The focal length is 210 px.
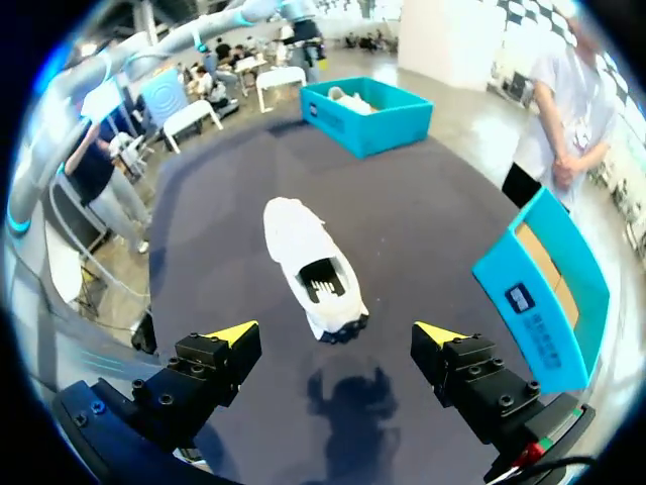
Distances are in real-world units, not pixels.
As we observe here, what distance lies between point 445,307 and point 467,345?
1.018ft

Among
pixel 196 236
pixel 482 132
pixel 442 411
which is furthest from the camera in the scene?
pixel 482 132

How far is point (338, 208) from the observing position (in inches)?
18.18

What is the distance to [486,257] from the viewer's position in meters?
0.321

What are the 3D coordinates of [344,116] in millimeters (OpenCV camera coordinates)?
(20, -354, 493)

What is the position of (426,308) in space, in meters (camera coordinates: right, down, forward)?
(0.157, 0.106, 0.340)

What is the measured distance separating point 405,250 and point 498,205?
348 millimetres

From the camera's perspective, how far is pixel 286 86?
2.489m

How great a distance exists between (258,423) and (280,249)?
294 millimetres

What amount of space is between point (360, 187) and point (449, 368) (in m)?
0.470

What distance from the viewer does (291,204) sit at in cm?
34.8

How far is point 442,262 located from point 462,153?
7.403 feet

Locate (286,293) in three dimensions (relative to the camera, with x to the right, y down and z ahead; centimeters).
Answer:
(-9.0, 8.0, 36.4)

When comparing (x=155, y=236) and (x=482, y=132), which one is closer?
(x=155, y=236)

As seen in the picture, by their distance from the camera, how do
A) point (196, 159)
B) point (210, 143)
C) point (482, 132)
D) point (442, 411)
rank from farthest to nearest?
point (482, 132) → point (210, 143) → point (196, 159) → point (442, 411)

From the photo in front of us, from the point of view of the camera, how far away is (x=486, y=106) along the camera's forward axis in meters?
3.075

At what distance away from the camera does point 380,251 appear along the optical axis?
403 millimetres

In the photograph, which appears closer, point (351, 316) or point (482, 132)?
point (351, 316)

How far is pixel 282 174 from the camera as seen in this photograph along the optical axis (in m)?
0.534

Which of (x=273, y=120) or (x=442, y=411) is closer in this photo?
(x=442, y=411)

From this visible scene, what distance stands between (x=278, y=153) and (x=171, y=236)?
0.401 m

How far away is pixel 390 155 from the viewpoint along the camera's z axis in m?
0.566

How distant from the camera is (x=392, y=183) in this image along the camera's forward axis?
1.642ft
